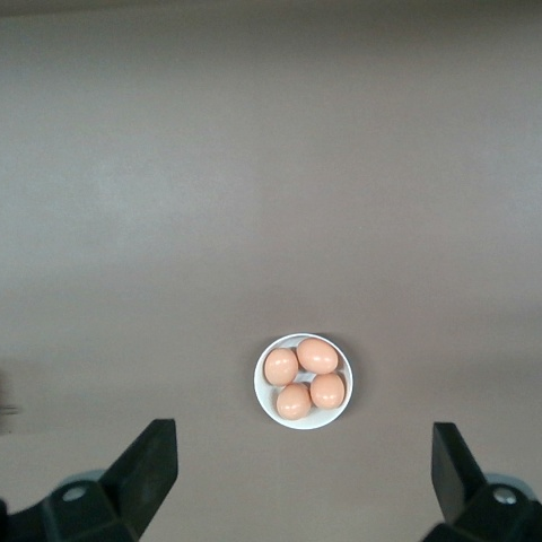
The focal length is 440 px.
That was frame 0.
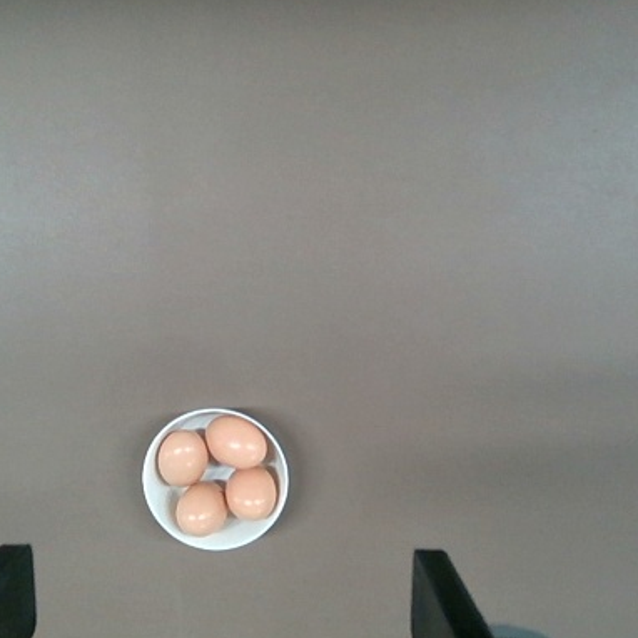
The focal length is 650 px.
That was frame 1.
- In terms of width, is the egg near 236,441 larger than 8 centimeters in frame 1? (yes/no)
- No.
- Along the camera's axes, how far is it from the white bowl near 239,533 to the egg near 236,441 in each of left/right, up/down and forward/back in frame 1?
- Left: 0.2 centimeters; up: 7.8 centimeters; back: 1.1 centimeters.
